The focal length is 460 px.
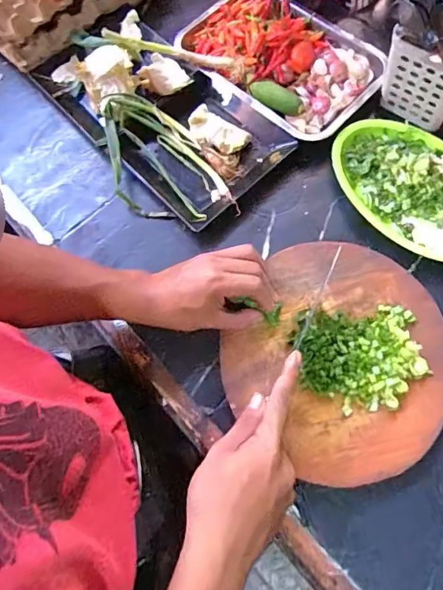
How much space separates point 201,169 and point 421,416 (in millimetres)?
406

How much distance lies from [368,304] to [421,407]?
12.0cm

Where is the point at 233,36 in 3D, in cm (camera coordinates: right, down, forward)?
(1.7, -38.9, 62.6)

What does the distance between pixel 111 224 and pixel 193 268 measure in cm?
17.9

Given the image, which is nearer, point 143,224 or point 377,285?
point 377,285

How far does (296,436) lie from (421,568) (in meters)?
0.165

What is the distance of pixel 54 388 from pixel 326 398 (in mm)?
300

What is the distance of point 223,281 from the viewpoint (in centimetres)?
48.9

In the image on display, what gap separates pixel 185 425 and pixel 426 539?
0.268 metres

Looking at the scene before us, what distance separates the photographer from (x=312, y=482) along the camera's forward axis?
0.505 m

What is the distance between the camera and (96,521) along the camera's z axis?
52.9cm

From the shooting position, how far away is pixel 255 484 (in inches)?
16.11

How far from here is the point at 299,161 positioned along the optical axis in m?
0.601

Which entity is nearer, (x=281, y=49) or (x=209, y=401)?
(x=209, y=401)

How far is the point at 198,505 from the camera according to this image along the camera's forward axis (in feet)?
1.354

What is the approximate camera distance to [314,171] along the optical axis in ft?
1.962

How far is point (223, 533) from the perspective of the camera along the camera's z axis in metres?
0.399

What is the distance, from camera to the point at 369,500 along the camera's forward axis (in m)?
0.512

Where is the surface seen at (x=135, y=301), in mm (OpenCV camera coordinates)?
(-90, 1, 509)

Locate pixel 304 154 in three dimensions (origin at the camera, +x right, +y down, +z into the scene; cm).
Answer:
(11.5, -19.6, 60.0)

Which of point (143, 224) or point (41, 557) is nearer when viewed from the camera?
point (41, 557)
